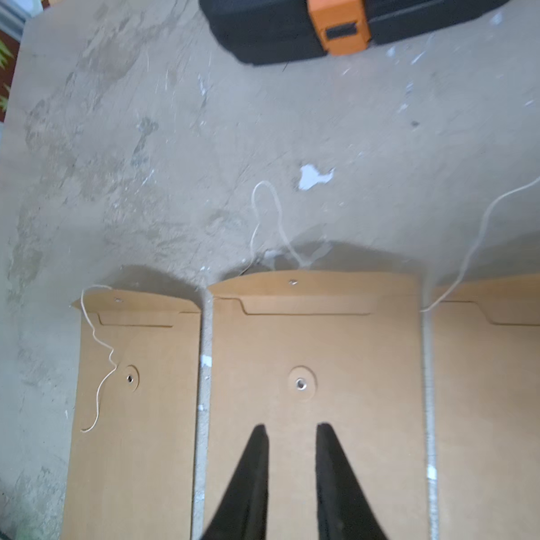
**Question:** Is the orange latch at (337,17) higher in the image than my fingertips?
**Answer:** Yes.

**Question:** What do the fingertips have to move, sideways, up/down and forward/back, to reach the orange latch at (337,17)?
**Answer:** Right by 3.3 cm, up by 14.3 cm and forward by 21.4 cm.

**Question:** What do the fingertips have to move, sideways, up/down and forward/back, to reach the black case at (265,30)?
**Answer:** Left by 2.2 cm, up by 14.0 cm and forward by 23.9 cm.

